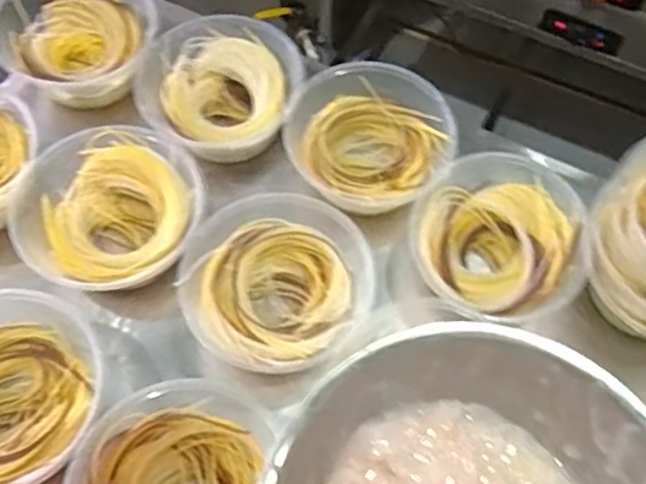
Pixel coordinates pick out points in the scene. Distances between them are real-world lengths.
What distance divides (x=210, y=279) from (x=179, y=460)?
15.4 centimetres

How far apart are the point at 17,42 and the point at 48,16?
49mm

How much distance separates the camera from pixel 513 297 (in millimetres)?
643

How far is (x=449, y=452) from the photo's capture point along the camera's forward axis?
495 mm

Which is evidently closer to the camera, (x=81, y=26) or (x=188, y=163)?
(x=188, y=163)

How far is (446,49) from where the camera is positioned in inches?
70.92

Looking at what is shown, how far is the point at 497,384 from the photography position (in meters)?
0.495

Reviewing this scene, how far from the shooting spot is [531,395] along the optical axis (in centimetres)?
49.2

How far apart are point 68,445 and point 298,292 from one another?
0.782 ft

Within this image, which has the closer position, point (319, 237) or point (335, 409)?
point (335, 409)

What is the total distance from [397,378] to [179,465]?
0.213 metres

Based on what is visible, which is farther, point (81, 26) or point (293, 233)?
point (81, 26)

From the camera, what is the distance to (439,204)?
663 mm

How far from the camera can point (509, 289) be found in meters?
0.648

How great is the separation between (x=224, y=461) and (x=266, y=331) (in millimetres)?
118

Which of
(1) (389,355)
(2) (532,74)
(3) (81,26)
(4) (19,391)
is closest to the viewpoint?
(1) (389,355)

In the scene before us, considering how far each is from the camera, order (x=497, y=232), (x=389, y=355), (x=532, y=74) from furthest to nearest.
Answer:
(x=532, y=74) → (x=497, y=232) → (x=389, y=355)

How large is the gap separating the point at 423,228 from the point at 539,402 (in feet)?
0.689

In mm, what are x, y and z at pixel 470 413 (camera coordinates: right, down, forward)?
(110, 129, 514)

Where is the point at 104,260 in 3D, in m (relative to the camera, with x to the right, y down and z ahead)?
(-0.203, 0.017, 0.646)

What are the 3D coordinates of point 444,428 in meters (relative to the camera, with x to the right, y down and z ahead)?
(0.089, 0.137, 0.503)

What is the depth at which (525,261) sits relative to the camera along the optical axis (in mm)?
656

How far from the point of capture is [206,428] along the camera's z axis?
57.2 centimetres
